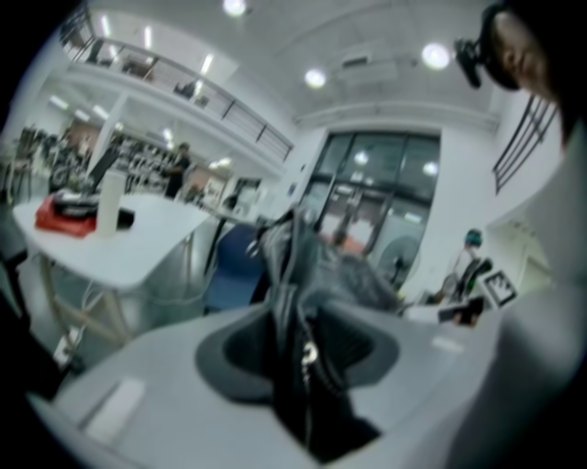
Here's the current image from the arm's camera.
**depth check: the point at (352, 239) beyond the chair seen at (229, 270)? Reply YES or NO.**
YES.

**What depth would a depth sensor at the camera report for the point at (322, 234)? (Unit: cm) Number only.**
375

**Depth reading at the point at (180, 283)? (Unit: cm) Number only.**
107

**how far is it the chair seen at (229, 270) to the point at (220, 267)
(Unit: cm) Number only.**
7

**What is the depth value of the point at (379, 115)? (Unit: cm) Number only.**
284

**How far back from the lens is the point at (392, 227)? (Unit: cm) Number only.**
274

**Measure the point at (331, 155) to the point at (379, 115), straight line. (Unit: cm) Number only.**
193

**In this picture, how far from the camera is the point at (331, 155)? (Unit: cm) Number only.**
421

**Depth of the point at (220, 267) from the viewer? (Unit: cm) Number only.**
92

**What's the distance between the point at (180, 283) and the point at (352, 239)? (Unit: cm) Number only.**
330

